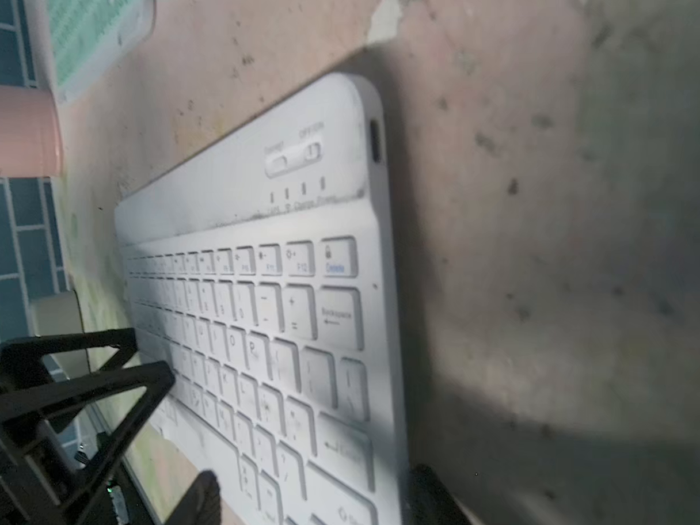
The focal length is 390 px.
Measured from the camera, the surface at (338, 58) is 0.103 metres away.
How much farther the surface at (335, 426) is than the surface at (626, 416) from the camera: 0.029 metres.
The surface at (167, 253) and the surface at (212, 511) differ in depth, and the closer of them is the surface at (212, 511).
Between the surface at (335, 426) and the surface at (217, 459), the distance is 0.099 metres.
